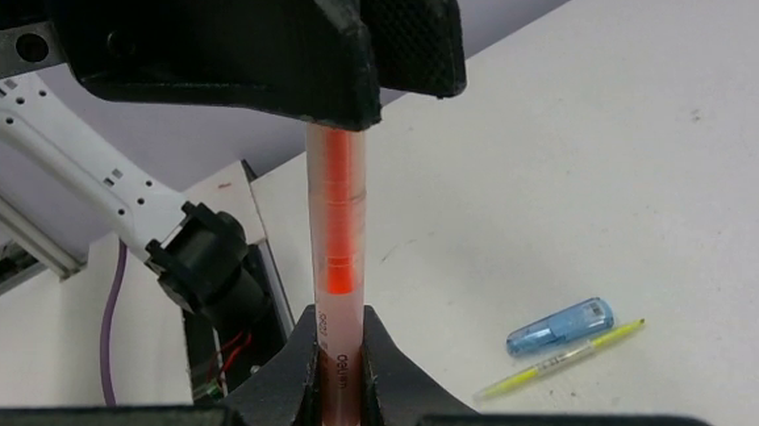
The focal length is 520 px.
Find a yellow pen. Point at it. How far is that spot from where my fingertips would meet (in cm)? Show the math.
Where the fingertips would meet: at (343, 305), depth ≈ 14.9 cm
Yellow pen: at (562, 360), depth ≈ 40.4 cm
Forward = object depth − fingertip depth = 40.4 − 14.9 = 25.5 cm
Right of the fingertips ≈ 16.9 cm
Down from the fingertips ≈ 7.4 cm
Straight-line distance = √(forward² + right² + down²) = √(25.5² + 16.9² + 7.4²) = 31.5 cm
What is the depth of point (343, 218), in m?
0.091
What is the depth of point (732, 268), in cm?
40.3
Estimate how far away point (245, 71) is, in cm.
8.5
